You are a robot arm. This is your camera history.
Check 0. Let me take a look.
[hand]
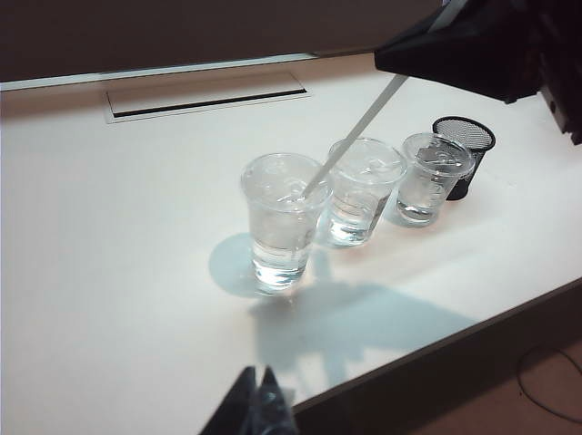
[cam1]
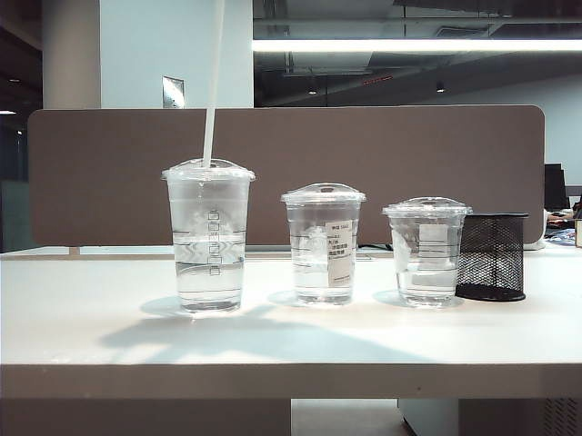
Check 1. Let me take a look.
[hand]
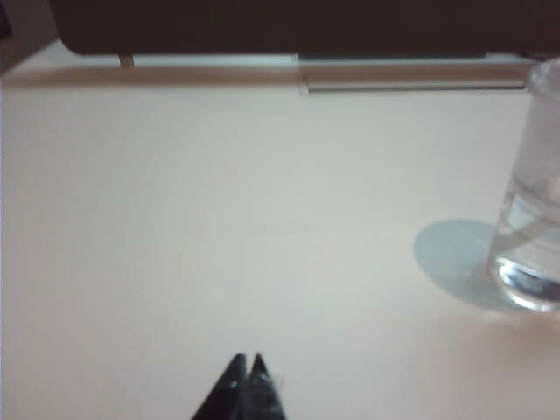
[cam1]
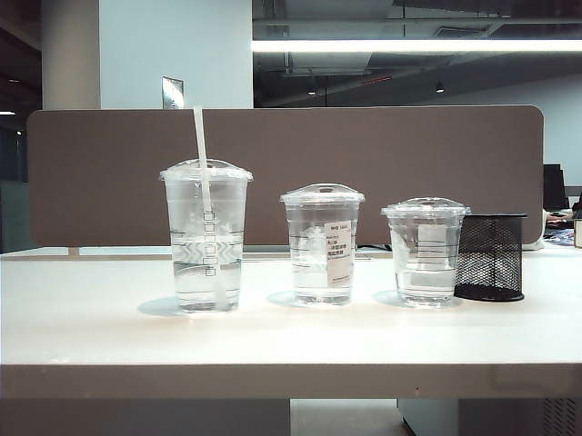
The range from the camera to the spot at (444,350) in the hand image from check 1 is 255 millimeters.
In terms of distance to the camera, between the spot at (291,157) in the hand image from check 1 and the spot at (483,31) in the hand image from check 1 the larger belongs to the spot at (483,31) in the hand image from check 1.
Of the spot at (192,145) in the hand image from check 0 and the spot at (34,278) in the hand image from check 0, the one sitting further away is the spot at (192,145) in the hand image from check 0.
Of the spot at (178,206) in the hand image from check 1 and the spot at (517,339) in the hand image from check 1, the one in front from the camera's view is the spot at (517,339) in the hand image from check 1.
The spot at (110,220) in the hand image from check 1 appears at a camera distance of 362 millimeters.
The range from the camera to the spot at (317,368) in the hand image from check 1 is 244 millimeters.
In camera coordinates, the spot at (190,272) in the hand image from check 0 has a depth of 506 millimeters.
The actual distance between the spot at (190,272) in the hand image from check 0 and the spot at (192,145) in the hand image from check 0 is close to 266 millimeters.
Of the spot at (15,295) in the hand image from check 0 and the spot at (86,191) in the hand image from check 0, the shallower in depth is the spot at (15,295) in the hand image from check 0.
